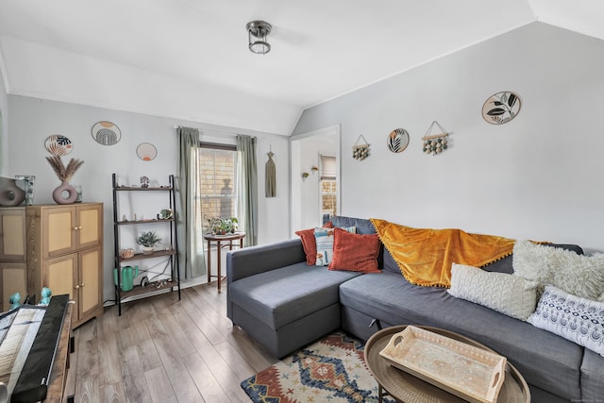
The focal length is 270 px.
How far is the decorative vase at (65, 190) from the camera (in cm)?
242.8
